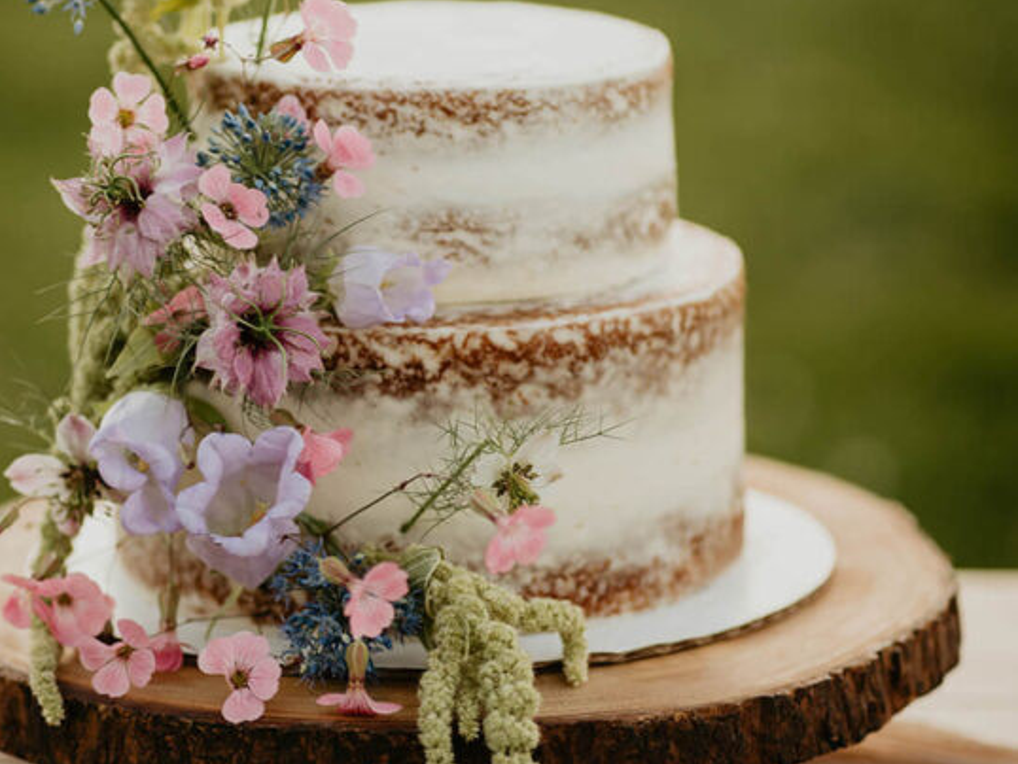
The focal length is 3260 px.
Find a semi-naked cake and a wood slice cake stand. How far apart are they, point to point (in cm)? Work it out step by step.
Semi-naked cake: pixel (534, 292), depth ≈ 108.6 cm
Wood slice cake stand: pixel (585, 732), depth ≈ 101.4 cm
Gap across the image ≈ 13.9 cm
Depth gap = 108.6 - 101.4 = 7.2 cm
Straight-line distance = sqrt(gap across the image^2 + depth gap^2) = sqrt(13.9^2 + 7.2^2) = 15.7 cm
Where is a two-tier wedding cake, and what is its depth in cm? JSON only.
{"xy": [360, 316], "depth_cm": 103.4}
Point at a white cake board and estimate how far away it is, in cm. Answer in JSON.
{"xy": [612, 638], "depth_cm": 107.8}
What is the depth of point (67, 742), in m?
1.045
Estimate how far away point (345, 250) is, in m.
1.064
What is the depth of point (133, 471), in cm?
101.4
